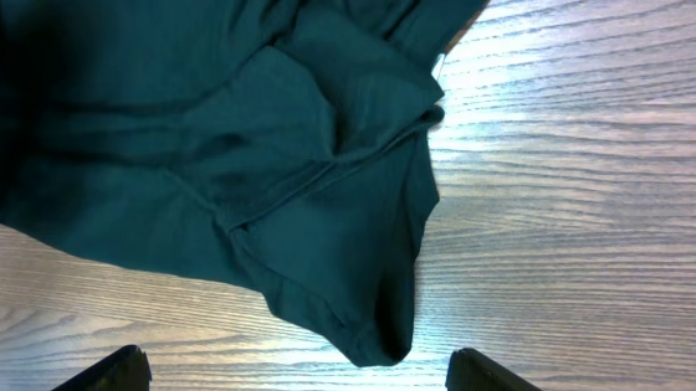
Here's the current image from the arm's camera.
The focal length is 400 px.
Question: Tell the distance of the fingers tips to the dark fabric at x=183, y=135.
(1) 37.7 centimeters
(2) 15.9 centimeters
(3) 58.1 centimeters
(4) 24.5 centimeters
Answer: 4

